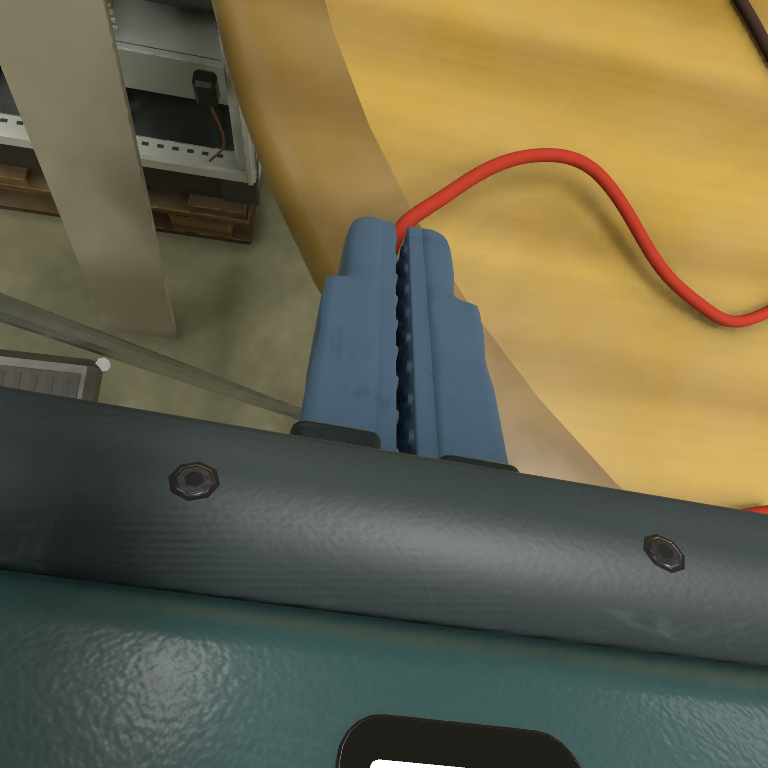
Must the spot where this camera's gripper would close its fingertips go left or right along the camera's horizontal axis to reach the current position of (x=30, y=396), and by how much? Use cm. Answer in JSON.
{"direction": "left", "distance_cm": 3.9}

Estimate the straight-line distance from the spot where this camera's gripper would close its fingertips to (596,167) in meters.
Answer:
0.085

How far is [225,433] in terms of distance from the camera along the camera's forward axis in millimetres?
65

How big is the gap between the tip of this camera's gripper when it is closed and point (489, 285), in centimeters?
5.5

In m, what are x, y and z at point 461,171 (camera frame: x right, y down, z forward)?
(0.025, -0.070, 0.200)

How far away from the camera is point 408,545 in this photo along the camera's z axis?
0.196 feet

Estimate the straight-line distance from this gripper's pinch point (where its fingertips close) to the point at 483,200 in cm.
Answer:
6.5

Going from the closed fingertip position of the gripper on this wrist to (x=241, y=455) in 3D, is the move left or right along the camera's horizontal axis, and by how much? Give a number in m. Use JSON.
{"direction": "left", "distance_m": 0.017}

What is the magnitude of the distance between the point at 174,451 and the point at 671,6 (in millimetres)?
254

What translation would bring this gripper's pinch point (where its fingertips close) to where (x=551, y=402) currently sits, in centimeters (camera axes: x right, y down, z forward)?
(5.0, 3.6, 4.1)

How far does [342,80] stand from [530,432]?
0.128 m

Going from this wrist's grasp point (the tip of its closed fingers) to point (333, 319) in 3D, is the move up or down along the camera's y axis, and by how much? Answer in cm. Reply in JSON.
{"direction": "down", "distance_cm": 1.9}

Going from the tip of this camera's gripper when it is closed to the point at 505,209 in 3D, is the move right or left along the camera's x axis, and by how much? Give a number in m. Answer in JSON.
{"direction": "right", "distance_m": 0.038}

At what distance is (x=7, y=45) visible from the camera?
2.329 ft

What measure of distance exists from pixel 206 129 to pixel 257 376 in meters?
0.483

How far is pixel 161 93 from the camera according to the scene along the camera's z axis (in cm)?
109.2

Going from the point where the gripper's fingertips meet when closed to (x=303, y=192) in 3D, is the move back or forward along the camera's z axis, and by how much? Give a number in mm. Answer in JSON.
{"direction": "forward", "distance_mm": 42}

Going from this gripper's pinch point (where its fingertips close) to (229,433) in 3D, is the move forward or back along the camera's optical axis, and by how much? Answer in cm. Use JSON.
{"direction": "back", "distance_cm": 8.4}

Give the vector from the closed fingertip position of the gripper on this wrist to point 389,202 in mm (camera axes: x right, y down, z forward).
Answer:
(0, -27, 44)

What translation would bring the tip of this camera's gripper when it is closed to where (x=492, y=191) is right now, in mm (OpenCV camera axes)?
(34, -33, 51)
